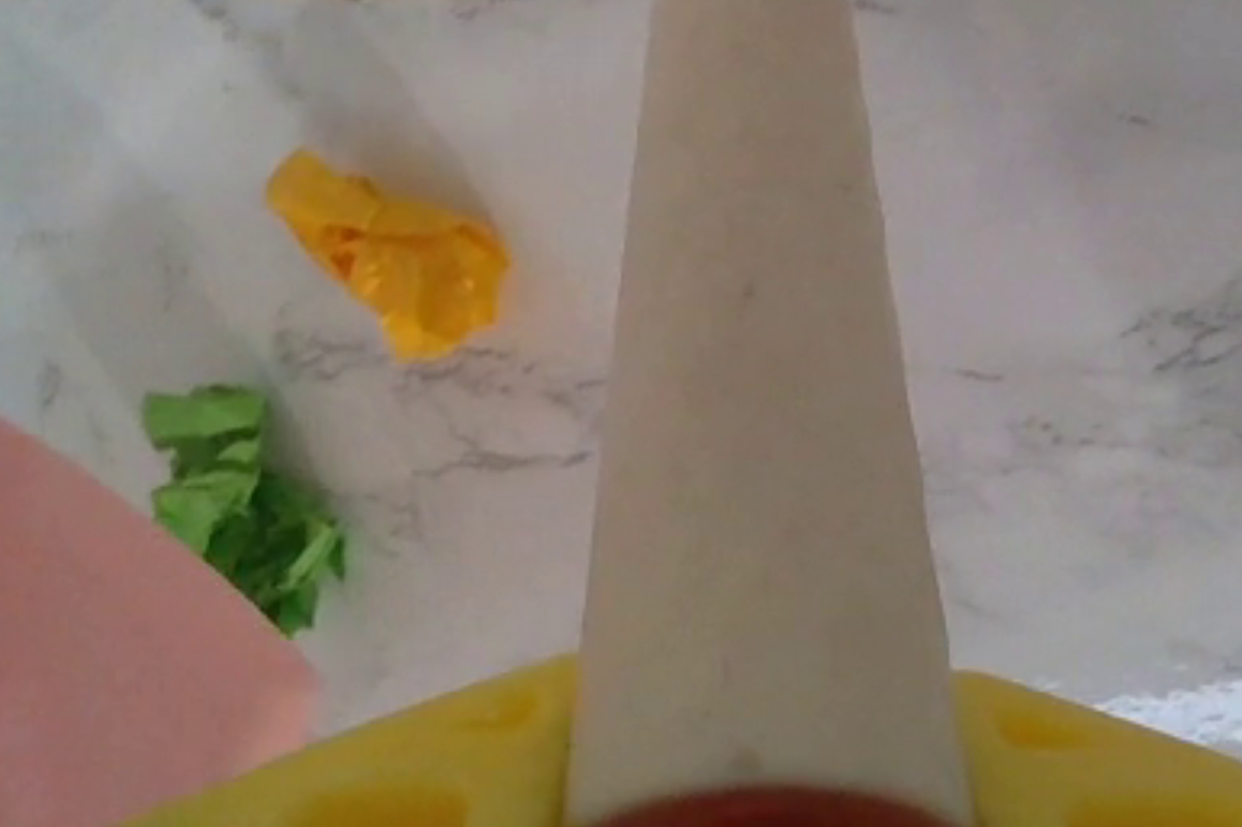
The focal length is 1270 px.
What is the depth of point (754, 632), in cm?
7.5
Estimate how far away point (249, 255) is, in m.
0.299
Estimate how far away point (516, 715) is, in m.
0.082
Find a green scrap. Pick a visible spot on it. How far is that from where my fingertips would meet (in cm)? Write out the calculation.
Where the fingertips would meet: at (776, 728), depth ≈ 9.3 cm
Green scrap: at (265, 532), depth ≈ 29.7 cm
Ahead = object depth - fingertip depth = 29.7 - 9.3 = 20.4 cm
Right of the fingertips ≈ -11.9 cm
Down from the fingertips ≈ 3.3 cm
Total distance = √(ahead² + right² + down²) = √(20.4² + (-11.9)² + 3.3²) = 23.8 cm
